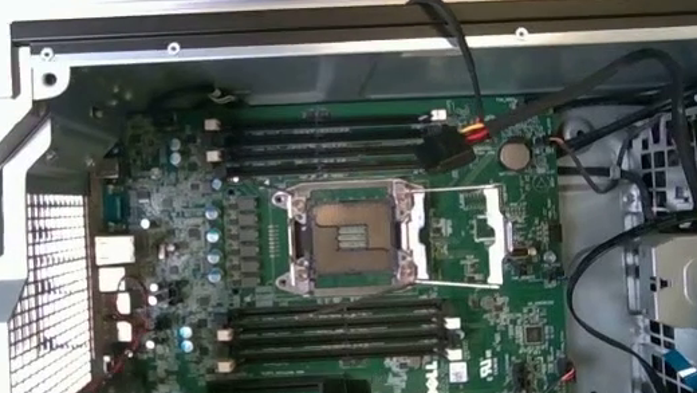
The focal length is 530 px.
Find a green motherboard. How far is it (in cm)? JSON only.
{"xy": [275, 216], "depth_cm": 36.1}
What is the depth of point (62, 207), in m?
0.294
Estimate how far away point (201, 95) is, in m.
0.332
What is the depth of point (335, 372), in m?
0.360
